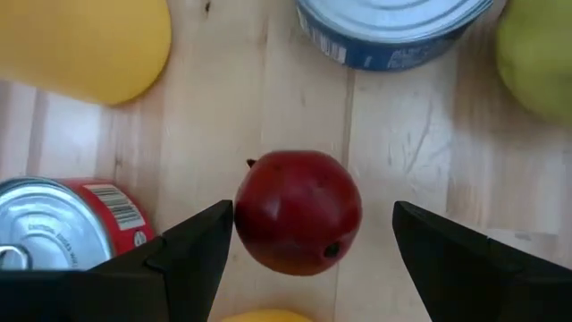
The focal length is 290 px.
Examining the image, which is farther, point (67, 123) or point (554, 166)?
point (67, 123)

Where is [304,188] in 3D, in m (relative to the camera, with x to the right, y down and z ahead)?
(0.006, 0.008, 0.092)

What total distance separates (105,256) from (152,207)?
3.4cm

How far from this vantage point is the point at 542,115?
103 millimetres

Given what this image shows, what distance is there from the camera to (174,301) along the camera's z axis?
0.064m

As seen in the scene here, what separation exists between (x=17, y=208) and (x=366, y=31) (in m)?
0.165

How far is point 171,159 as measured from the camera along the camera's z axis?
15.0 centimetres

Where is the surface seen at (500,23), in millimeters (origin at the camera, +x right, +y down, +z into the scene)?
(75, -49, 102)

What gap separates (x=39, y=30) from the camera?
0.308ft

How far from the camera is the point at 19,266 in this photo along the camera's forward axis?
0.411 ft

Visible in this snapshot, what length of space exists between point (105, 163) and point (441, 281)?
16.4cm

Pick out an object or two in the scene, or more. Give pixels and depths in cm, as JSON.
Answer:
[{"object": "small round dark-red fruit", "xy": [298, 211], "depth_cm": 9.0}, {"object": "yellow bottle", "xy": [85, 45], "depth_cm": 10.9}, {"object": "red-labelled can", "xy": [54, 233], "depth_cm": 12.6}, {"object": "green fruit", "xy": [536, 54], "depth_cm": 8.8}, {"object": "blue-labelled can", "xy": [393, 31], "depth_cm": 10.5}]

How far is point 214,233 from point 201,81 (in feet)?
0.301

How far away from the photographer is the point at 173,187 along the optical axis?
149 mm

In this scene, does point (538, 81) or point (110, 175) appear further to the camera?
point (110, 175)

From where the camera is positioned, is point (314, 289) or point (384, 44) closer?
point (384, 44)

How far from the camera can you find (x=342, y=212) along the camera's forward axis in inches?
3.66

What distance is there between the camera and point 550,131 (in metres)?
0.121
